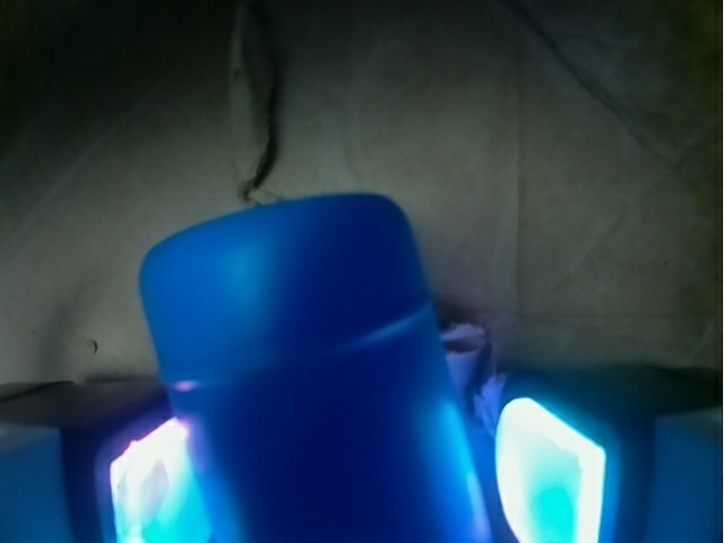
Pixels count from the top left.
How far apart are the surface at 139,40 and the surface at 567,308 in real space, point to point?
~3.7 inches
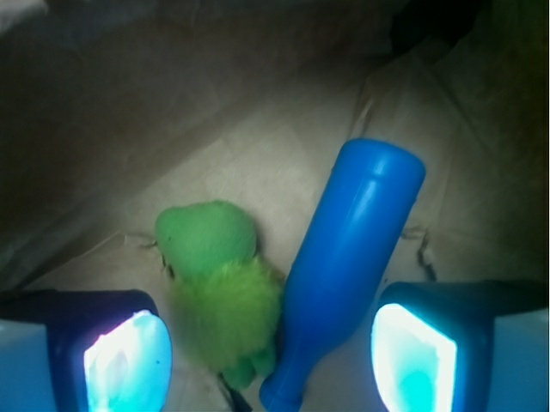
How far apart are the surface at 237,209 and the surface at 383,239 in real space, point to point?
~2.1 inches
